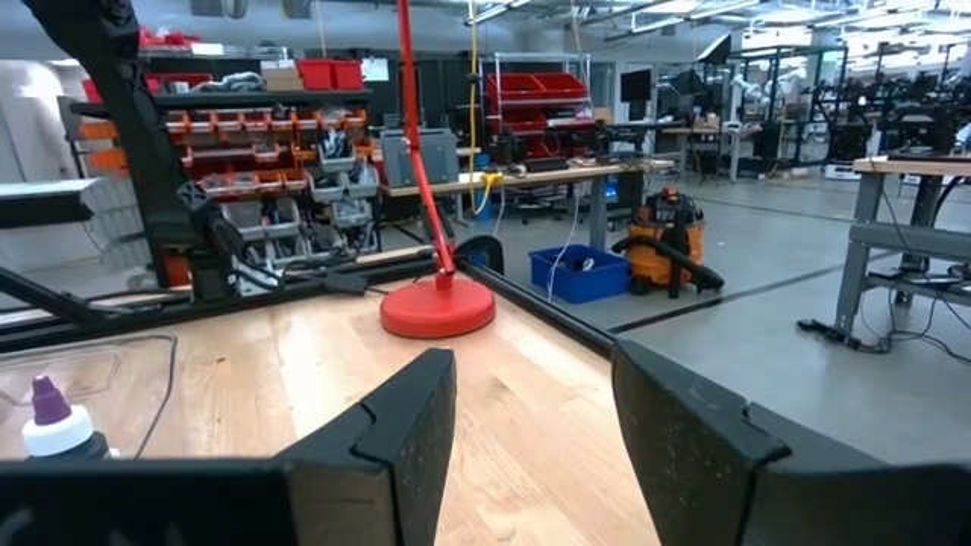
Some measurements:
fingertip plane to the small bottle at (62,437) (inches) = 5
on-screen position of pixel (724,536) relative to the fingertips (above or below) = below
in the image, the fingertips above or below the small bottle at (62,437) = above
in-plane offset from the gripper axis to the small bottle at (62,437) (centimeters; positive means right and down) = -24, 12
